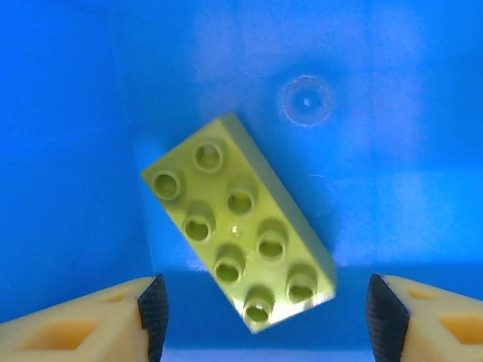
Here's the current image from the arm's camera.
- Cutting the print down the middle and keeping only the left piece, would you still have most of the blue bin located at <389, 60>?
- No
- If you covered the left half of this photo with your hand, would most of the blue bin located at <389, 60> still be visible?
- Yes
